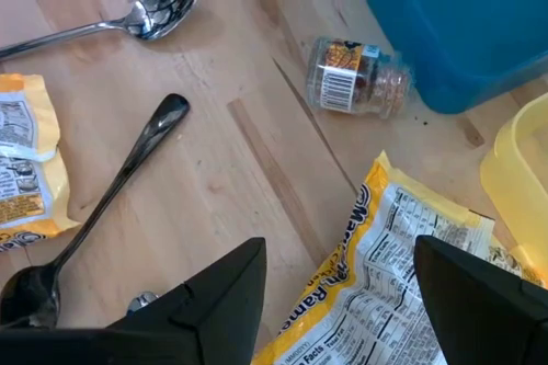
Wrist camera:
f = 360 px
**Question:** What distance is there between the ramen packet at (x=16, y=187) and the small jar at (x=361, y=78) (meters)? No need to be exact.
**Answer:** 0.21 meters

